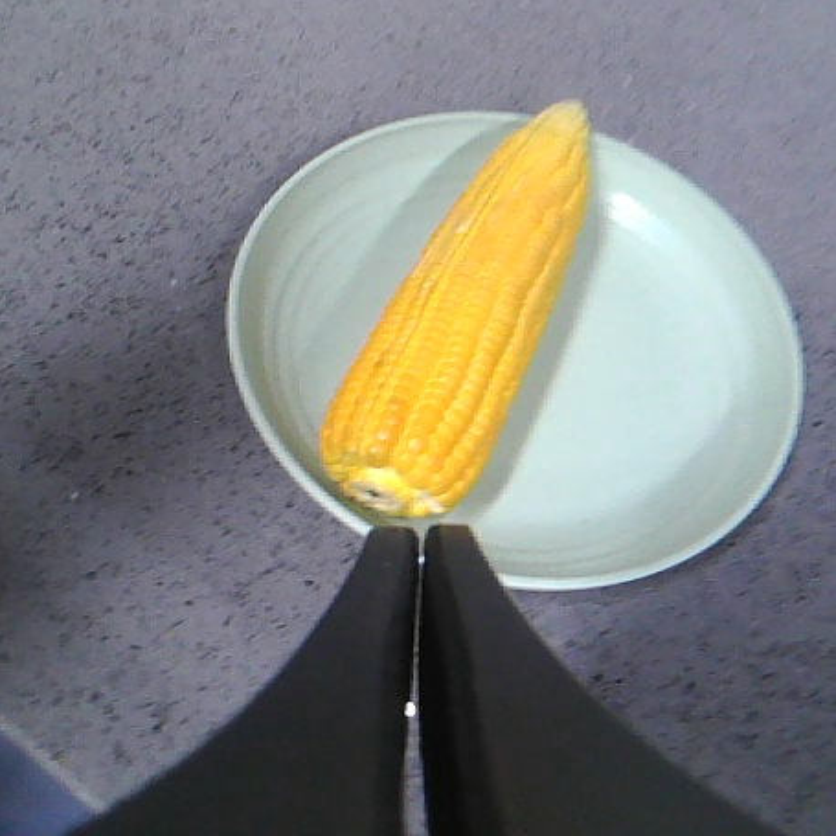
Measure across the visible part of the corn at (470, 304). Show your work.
Actual size ≈ 4.7 cm
Endpoints: (410, 274), (538, 338)
Apparent size = √((538 − 410)² + (338 − 274)²) = 143 px
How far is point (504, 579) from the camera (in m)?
0.26
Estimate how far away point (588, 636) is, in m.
0.28
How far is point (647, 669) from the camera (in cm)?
27.7
